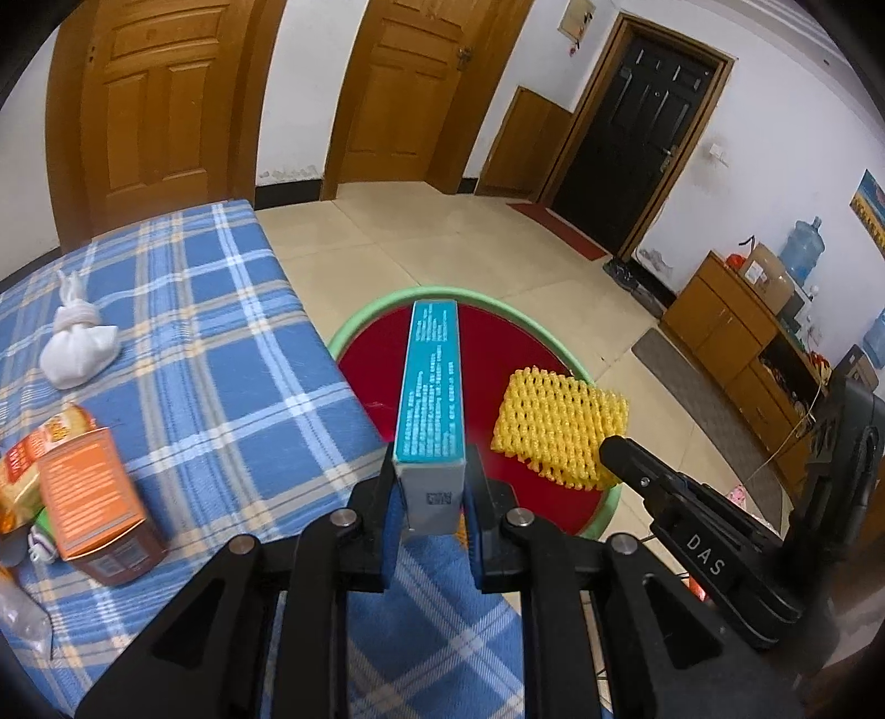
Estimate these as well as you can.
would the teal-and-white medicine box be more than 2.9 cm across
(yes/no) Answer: No
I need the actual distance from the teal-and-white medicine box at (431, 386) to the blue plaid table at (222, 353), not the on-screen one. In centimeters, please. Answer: Around 14.9 cm
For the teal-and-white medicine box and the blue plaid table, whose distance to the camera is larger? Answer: The blue plaid table
